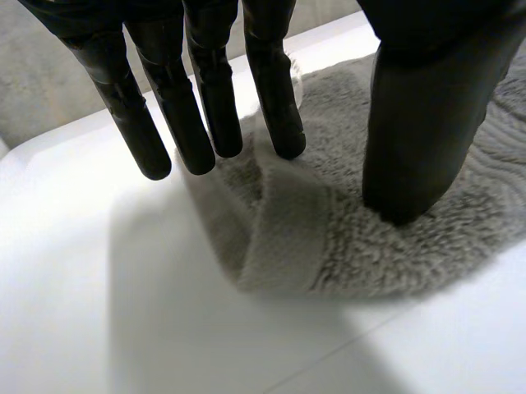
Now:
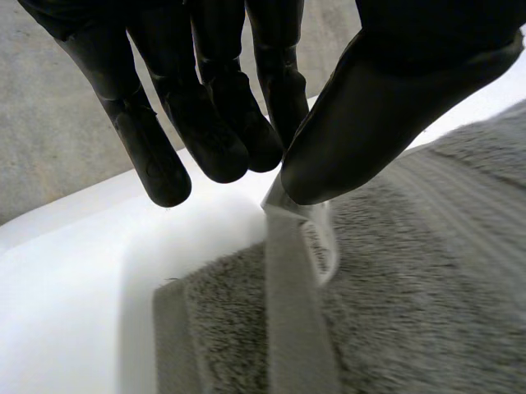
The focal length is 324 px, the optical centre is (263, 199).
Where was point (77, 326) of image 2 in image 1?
[111, 182]
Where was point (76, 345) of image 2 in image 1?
[113, 190]
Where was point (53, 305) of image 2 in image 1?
[88, 176]
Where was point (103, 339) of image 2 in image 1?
[132, 185]
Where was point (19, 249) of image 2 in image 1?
[46, 152]
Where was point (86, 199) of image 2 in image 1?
[95, 120]
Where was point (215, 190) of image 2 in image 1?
hidden
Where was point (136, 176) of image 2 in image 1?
hidden
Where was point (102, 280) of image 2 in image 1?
[124, 160]
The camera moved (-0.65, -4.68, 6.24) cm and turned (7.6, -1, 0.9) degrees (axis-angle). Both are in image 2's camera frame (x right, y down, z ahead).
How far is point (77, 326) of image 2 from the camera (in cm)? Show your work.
In image 1: (111, 182)
Lens distortion: small
Corrected for the turn = (111, 182) rotated by (-7.6, 1, -0.9) degrees = (118, 227)
Shift in y = 227 - 326 = -99 px
Pixels from centre = 227 - 199 = 28 px
Depth = (focal length * move down - pixels from centre * move ahead) / shift = (324 * (-4.68) - 28 * 6.24) / (-99) = (-1516.32 - 174.72) / (-99) = -1691.04 / (-99) = 17.1 cm
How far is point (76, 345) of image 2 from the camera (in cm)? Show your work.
In image 1: (113, 190)
Lens distortion: small
Corrected for the turn = (113, 190) rotated by (-7.6, 1, -0.9) degrees = (119, 235)
Shift in y = 235 - 345 = -110 px
Pixels from centre = 235 - 199 = 36 px
Depth = (focal length * move down - pixels from centre * move ahead) / shift = (324 * (-4.68) - 36 * 6.24) / (-110) = (-1516.32 - 224.64) / (-110) = -1740.96 / (-110) = 15.8 cm
